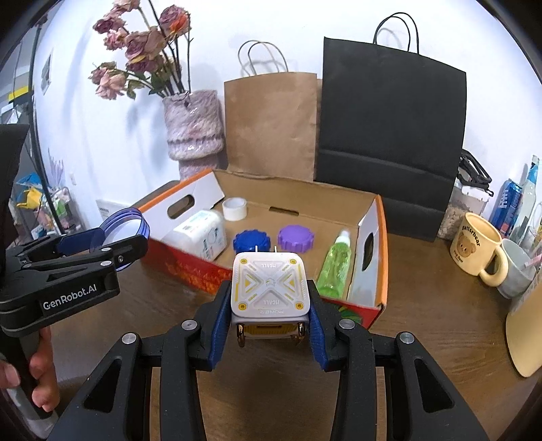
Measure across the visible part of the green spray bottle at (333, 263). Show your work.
Actual span ≈ 3.2 cm
Edge pixels: (324, 261), (350, 267)
Span in the image = sqrt((350 - 324)^2 + (267 - 261)^2) = 27 px
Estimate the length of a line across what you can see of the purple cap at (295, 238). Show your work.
Actual span ≈ 5.2 cm
Edge pixels: (277, 235), (313, 241)
Span in the image = sqrt((313 - 277)^2 + (241 - 235)^2) = 36 px
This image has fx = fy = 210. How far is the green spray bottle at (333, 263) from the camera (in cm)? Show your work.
Depth = focal length * actual span / span in the image = 210 * 3.2 / 27 = 24.9 cm
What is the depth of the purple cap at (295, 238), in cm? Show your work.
Depth = focal length * actual span / span in the image = 210 * 5.2 / 36 = 30.3 cm
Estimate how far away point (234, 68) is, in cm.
36.1
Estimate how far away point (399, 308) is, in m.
0.202
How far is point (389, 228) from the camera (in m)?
0.327
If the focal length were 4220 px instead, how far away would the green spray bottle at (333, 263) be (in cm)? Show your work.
Depth = focal length * actual span / span in the image = 4220 * 3.2 / 27 = 500.1 cm
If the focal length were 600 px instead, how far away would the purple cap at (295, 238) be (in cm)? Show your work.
Depth = focal length * actual span / span in the image = 600 * 5.2 / 36 = 86.7 cm
